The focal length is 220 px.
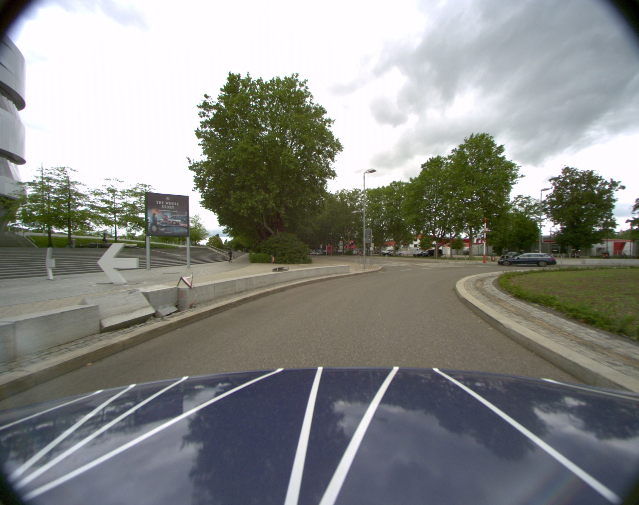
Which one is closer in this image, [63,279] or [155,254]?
[63,279]

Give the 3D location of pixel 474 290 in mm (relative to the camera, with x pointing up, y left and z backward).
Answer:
(-1508, -6513, -9500)

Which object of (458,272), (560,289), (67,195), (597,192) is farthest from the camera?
(597,192)

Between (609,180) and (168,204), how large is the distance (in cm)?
6337

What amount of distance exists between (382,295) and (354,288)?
232 centimetres

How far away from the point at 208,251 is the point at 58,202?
66.6ft

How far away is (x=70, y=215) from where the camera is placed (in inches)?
1002

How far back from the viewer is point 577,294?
300 inches

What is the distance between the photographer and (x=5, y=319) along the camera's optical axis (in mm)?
5162

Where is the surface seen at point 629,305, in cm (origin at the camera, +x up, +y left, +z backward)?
(-134, -818, -594)

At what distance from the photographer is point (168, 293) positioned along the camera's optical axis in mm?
5871

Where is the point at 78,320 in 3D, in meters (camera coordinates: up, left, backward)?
(-1.10, 4.08, -3.78)

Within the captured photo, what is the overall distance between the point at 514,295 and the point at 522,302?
4.30 feet

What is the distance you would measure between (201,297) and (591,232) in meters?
58.6

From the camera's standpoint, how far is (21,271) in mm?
15231

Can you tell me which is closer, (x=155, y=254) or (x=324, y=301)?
(x=324, y=301)

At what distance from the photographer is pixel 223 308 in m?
6.57

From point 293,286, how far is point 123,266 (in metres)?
7.24

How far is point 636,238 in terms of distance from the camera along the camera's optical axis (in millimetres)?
32267

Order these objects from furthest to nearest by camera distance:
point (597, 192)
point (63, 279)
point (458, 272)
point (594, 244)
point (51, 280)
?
point (594, 244), point (597, 192), point (458, 272), point (63, 279), point (51, 280)

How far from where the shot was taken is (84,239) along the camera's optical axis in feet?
128

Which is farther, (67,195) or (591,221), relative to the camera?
(591,221)

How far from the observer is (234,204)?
940 inches
